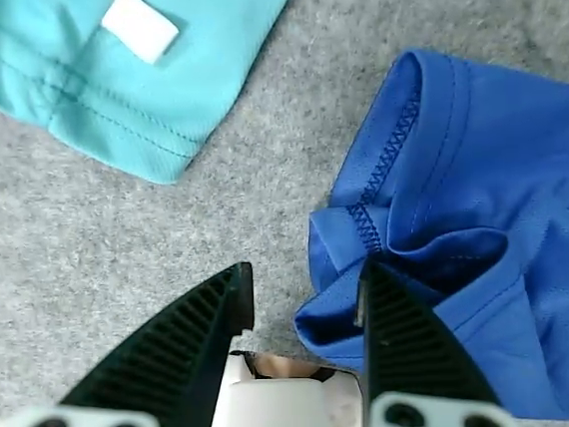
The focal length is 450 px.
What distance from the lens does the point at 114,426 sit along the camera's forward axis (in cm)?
7.3

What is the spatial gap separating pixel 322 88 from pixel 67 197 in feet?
0.338

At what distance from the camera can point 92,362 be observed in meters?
0.219

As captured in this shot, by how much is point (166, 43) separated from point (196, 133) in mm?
28

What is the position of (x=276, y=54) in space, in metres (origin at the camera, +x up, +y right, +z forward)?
(0.051, -0.003, 0.145)

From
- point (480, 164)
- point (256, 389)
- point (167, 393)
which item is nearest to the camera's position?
point (167, 393)

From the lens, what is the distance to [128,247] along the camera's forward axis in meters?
0.183

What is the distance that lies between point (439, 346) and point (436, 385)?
0.039 feet

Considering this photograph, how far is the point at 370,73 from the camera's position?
15.0 cm

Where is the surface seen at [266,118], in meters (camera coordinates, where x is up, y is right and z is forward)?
(0.033, -0.006, 0.156)

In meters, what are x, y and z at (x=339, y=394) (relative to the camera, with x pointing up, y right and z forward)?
(-0.086, 0.026, 0.219)

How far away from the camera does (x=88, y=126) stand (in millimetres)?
131

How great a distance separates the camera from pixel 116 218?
176 millimetres

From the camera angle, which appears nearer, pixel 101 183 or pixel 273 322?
pixel 101 183

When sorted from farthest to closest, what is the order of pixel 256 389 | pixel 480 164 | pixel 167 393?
pixel 256 389, pixel 480 164, pixel 167 393

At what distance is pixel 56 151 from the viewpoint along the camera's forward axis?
16.0cm

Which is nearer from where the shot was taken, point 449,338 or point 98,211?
point 449,338

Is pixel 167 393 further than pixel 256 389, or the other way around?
pixel 256 389

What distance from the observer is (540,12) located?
0.142 metres

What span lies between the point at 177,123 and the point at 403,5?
7.8 cm

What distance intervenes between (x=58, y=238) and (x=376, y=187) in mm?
126

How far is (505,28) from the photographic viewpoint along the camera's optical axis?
0.474ft

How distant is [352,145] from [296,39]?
0.128ft
